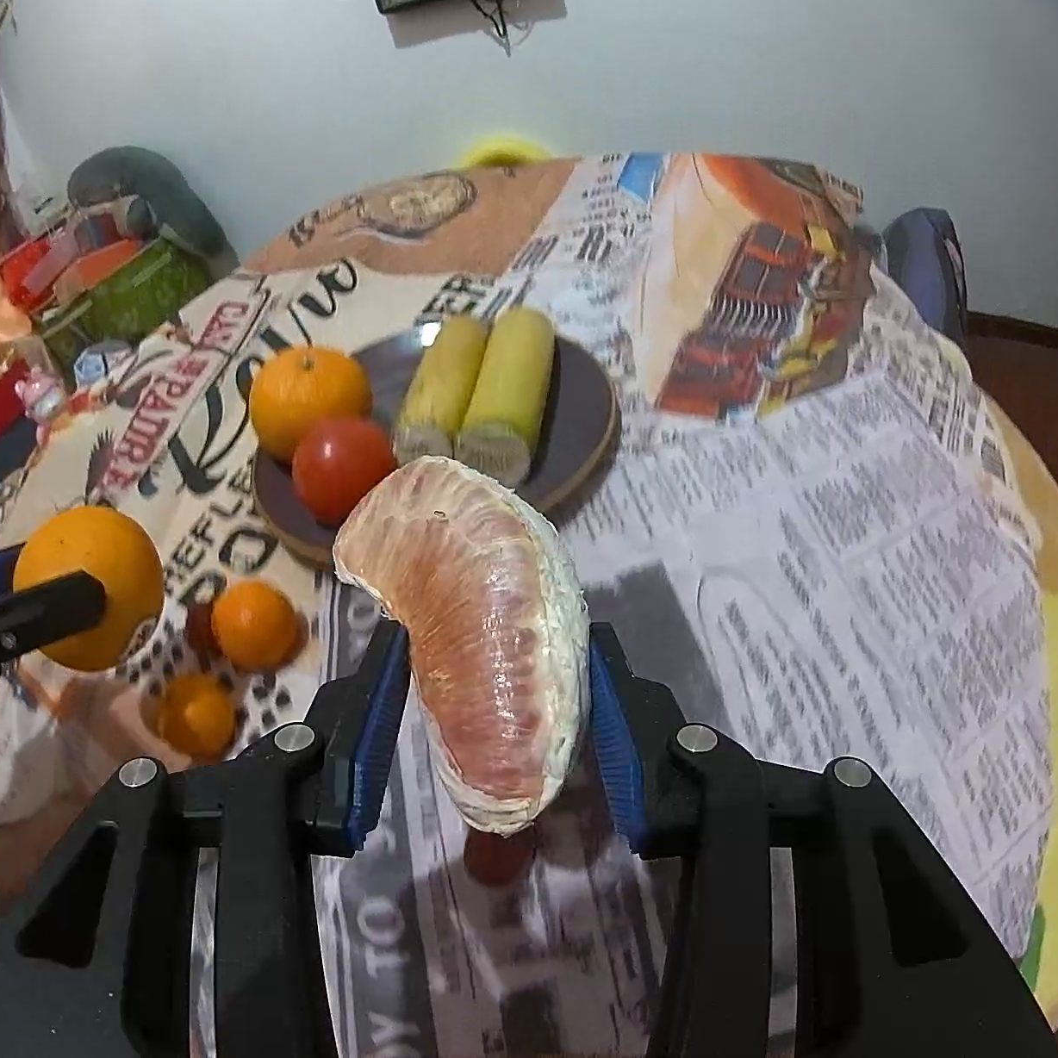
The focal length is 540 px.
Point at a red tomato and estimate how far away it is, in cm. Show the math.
Pixel: (344, 457)
Edges: (300, 500), (376, 425)
Size in the image = √((376 - 300)² + (500 - 425)²) = 107 px
Real size ≈ 4.8 cm
Depth = focal length × real size / size in the image = 540 × 4.8 / 107 = 24.2 cm
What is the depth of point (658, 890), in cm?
12.4
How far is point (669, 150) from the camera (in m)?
1.006
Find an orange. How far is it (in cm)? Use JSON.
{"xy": [301, 387], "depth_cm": 25.0}
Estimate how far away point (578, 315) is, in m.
0.341
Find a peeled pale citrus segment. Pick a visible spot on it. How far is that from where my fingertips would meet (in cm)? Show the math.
Where the fingertips would meet: pixel (494, 656), depth ≈ 12.9 cm
Peeled pale citrus segment: pixel (459, 557), depth ≈ 11.2 cm
Ahead = object depth - fingertip depth = 11.2 - 12.9 = -1.7 cm
Right of the fingertips ≈ -0.7 cm
Down from the fingertips ≈ -2.6 cm
Distance = √(ahead² + right² + down²) = √((-1.7)² + (-0.7)² + (-2.6)²) = 3.2 cm
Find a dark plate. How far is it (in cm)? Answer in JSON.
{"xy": [579, 413], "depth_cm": 25.7}
